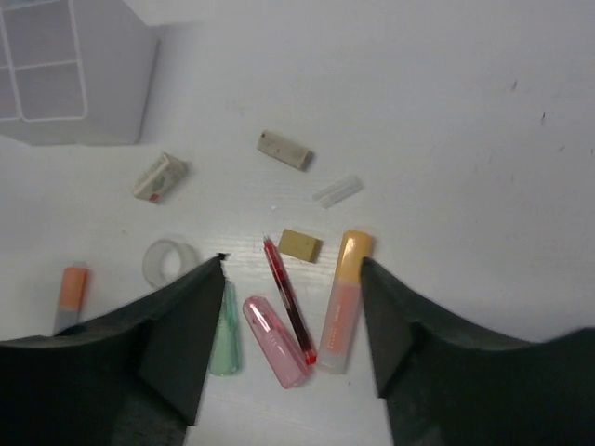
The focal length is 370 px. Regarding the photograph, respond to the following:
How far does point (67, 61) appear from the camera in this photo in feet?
1.131

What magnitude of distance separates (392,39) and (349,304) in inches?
9.82

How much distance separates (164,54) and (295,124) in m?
0.204

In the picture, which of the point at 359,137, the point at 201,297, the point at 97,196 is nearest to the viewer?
the point at 201,297

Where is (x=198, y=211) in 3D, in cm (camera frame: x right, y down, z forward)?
(-11.0, -0.9, 37.3)

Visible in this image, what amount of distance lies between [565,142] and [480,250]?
0.351ft

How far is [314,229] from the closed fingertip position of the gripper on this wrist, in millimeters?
183

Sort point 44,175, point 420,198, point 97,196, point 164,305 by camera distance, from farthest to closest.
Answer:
point 44,175
point 97,196
point 420,198
point 164,305

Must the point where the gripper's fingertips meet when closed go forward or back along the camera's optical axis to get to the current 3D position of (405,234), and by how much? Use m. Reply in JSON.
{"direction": "forward", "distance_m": 0.156}

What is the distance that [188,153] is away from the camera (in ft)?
1.284

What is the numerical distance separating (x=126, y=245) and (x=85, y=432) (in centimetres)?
36.6

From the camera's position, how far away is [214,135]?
38.6cm

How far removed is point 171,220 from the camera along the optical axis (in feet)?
1.250

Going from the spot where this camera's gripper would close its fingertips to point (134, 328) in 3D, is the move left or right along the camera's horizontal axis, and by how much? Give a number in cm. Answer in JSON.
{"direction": "left", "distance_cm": 3.1}

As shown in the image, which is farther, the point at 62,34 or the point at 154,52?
the point at 154,52

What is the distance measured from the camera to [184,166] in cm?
38.5

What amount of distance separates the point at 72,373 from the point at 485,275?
11.29 inches

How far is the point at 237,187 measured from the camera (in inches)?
14.35

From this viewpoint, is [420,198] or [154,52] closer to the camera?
[420,198]

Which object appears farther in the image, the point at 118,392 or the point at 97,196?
the point at 97,196

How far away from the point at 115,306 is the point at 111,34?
281 millimetres

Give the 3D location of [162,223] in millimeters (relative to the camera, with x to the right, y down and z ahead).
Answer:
(-152, 3, 384)

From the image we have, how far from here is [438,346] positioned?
63 millimetres

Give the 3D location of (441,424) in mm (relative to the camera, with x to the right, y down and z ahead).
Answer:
(24, 36, 64)

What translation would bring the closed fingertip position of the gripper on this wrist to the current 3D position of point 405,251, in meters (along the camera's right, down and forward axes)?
(0.089, 0.007, 0.154)

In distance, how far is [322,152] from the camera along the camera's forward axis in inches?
13.52

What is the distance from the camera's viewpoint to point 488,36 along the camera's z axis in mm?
316
